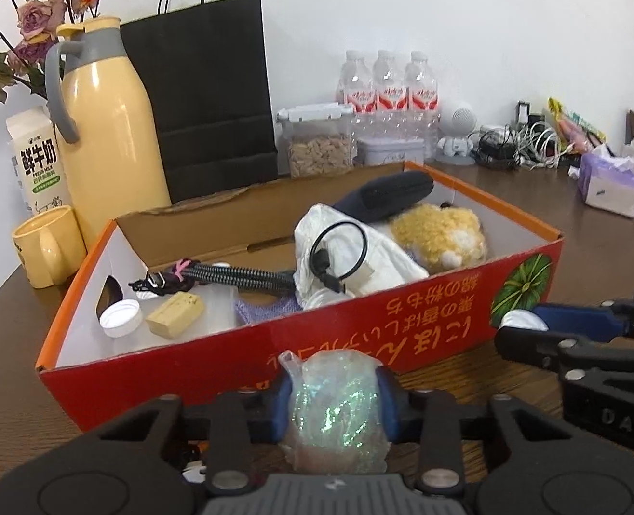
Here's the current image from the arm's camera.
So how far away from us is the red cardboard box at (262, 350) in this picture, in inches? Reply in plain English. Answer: The camera sees the red cardboard box at (262, 350) at a depth of 6.3 in.
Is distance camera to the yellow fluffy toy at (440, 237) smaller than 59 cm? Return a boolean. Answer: True
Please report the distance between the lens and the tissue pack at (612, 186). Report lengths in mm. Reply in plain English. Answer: From the viewpoint of this photo, the tissue pack at (612, 186) is 408 mm away.
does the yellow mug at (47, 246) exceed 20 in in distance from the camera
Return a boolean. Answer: False
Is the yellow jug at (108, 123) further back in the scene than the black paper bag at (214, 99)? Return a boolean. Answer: False
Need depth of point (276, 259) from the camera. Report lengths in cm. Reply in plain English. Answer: From the viewpoint of this photo, point (276, 259) is 35.8 cm away.
